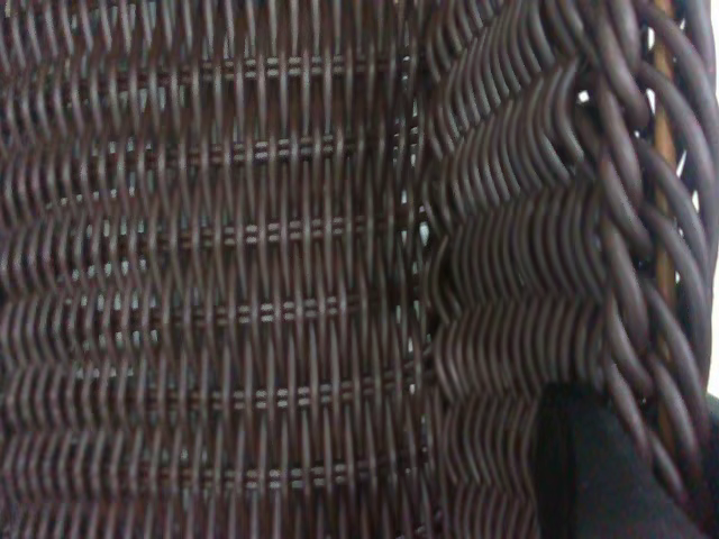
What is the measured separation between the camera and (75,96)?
0.699 feet

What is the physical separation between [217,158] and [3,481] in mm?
121

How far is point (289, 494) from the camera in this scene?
205mm

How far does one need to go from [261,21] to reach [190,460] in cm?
13.4

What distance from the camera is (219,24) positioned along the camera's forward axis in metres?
0.207

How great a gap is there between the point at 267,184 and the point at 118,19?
0.228 ft

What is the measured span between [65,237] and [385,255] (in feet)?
0.330

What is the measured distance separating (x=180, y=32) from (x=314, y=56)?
4.2 cm

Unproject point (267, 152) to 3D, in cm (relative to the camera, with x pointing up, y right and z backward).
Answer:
(3.7, -3.0, -20.5)

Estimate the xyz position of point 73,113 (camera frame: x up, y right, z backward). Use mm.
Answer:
(50, -90, -213)

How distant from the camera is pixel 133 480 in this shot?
0.698ft

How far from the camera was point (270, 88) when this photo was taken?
8.01 inches

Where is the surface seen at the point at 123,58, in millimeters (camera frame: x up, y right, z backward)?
(67, -75, -212)

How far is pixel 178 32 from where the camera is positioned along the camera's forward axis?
8.22 inches

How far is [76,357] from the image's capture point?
8.58 inches

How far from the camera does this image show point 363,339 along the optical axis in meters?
0.204

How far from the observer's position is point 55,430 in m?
0.218

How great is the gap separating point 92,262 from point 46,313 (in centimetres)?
2.4
